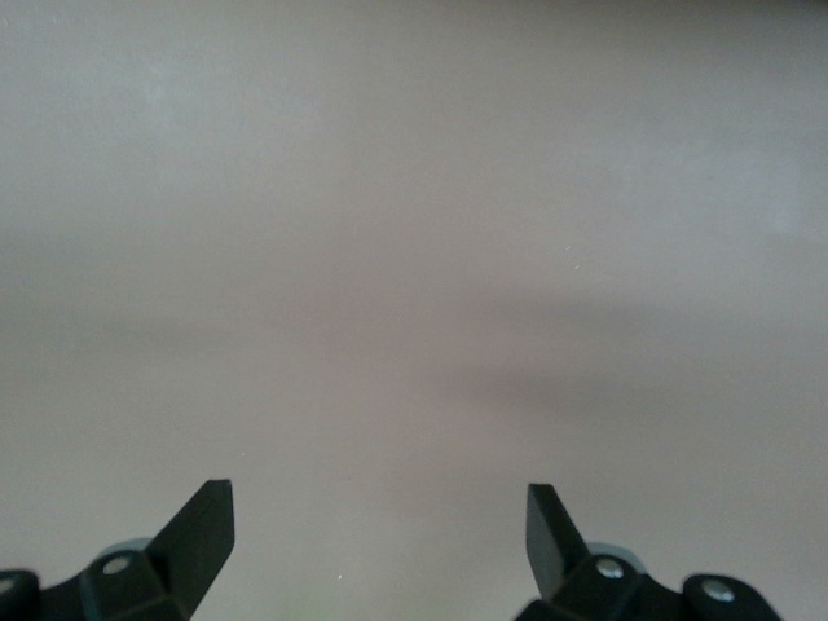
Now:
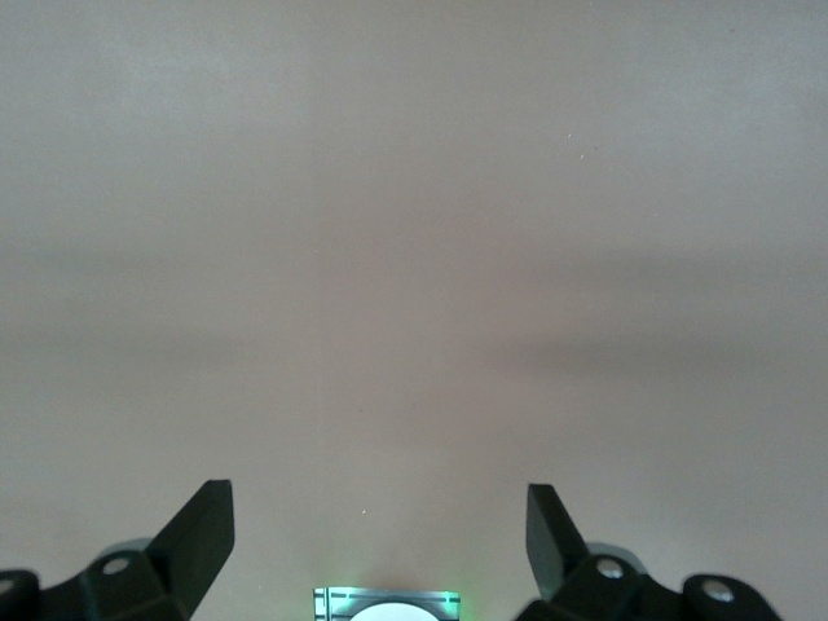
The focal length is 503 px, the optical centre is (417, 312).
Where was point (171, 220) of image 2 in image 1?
[192, 284]
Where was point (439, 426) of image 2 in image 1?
[424, 498]
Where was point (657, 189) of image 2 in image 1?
[641, 302]
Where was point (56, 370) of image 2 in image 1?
[49, 416]
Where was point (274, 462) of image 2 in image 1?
[259, 523]
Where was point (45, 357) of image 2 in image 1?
[41, 402]
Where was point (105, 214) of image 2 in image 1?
[128, 271]
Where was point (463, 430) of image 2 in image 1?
[447, 504]
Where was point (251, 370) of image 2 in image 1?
[249, 432]
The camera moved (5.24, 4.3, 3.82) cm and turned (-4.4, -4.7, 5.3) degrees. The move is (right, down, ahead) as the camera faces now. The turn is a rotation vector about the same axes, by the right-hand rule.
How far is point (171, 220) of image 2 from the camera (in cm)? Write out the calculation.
Match in image 1: (192, 284)
Lens distortion: small
Without the rotation = (192, 284) rotated by (4.4, 4.7, -5.3) degrees = (235, 265)
Shift in x = 235 - 171 = 64 px
Pixels from centre = 235 - 417 = -182 px
Depth = (focal length * move right - pixels from centre * move ahead) / shift = (503 * 5.24 - (-182) * 3.82) / 64 = (2635.72 - (-695.24)) / 64 = 3330.96 / 64 = 52.0 cm
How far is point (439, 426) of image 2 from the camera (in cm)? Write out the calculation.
Match in image 1: (424, 498)
Lens distortion: small
Without the rotation = (424, 498) rotated by (4.4, 4.7, -5.3) degrees = (480, 453)
Shift in x = 480 - 439 = 41 px
Pixels from centre = 480 - 417 = 63 px
Depth = (focal length * move right - pixels from centre * move ahead) / shift = (503 * 5.24 - 63 * 3.82) / 41 = (2635.72 - 240.66) / 41 = 2395.06 / 41 = 58.4 cm
